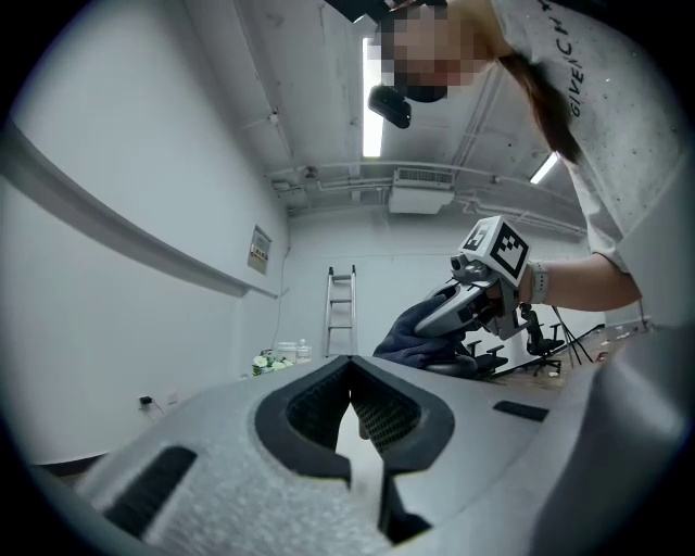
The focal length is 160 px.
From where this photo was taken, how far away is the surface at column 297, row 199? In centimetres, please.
Seen from the camera, the surface at column 297, row 199 lies at a depth of 263 centimeters.
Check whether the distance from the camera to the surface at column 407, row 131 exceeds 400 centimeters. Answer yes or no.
no
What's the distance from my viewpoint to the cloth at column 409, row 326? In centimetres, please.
From the viewpoint of this photo, the cloth at column 409, row 326 is 20 centimeters away.
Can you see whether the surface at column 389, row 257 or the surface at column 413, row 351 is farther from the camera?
For the surface at column 389, row 257 versus the surface at column 413, row 351, the deeper object is the surface at column 389, row 257.
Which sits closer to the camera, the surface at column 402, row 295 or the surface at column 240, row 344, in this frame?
For the surface at column 402, row 295 versus the surface at column 240, row 344, closer to the camera is the surface at column 240, row 344.
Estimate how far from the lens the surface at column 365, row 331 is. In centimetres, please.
The surface at column 365, row 331 lies at roughly 220 centimeters from the camera.
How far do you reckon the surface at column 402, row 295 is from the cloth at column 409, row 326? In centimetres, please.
The real-world distance between the surface at column 402, row 295 and the cloth at column 409, row 326 is approximately 226 centimeters.
